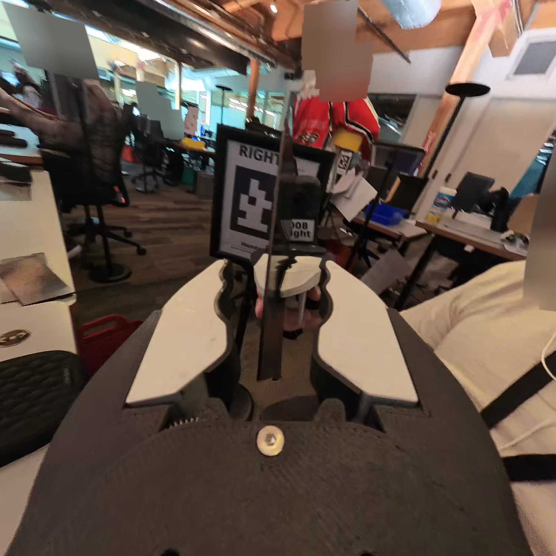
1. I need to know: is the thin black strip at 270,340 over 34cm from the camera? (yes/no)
No.
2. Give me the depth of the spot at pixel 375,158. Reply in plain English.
Looks like 128.9cm.
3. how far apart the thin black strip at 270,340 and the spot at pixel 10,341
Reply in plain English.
Best guess: 39.8cm.
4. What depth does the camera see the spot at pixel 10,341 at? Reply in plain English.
I'd estimate 32.2cm.
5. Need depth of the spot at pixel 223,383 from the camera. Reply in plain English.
It's about 7.1cm away.
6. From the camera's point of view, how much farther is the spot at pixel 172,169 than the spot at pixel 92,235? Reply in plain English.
The spot at pixel 172,169 sits 228.9cm further back.
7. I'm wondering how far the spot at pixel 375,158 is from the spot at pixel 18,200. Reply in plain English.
It comes to 157.0cm.
